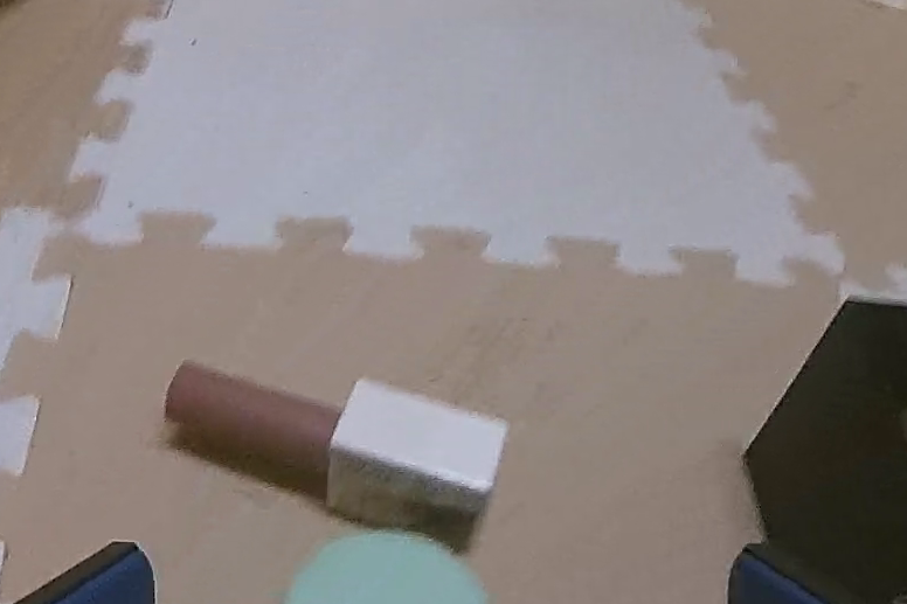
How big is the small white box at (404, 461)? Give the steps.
True size: about 3.9 cm
Edge pixels: (332, 440), (492, 488)
Apparent size = sqrt((492 - 332)^2 + (488 - 440)^2) = 167 px
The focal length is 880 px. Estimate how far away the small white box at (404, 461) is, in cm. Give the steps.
Distance = focal length * true size / apparent size = 880 * 3.9 / 167 = 20.6 cm
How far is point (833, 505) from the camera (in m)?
0.20
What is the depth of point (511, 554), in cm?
22.2
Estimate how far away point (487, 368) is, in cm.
26.3
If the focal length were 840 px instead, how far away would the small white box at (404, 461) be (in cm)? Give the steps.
Distance = focal length * true size / apparent size = 840 * 3.9 / 167 = 19.6 cm
